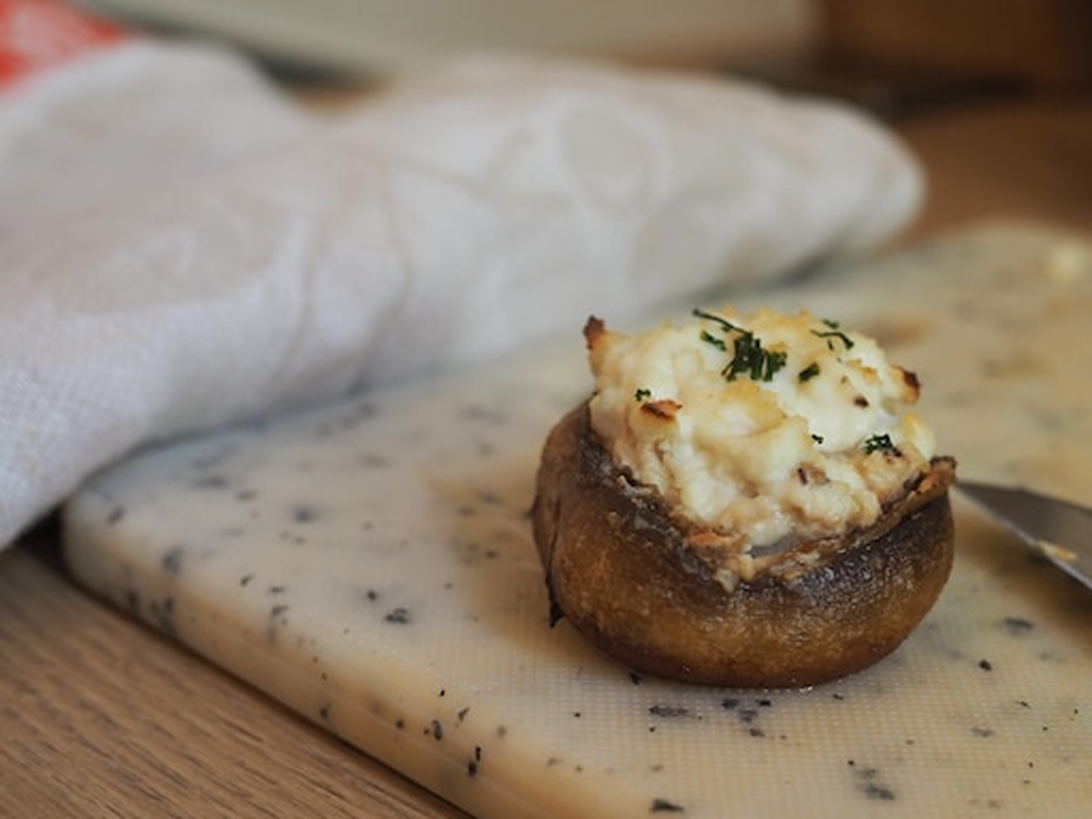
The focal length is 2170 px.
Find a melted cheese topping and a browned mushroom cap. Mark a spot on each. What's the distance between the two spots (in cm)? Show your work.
Melted cheese topping: at (760, 429), depth ≈ 25.8 cm
Browned mushroom cap: at (709, 617), depth ≈ 25.4 cm
Difference across the image ≈ 2.3 cm
Depth difference = 25.8 - 25.4 = 0.4 cm
Total distance = √(difference across the image² + depth difference²) = √(2.3² + 0.4²) = 2.3 cm
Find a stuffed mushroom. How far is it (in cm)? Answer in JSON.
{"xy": [743, 502], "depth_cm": 25.5}
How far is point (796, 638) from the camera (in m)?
0.255
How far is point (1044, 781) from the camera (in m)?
0.249
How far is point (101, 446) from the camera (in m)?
0.297
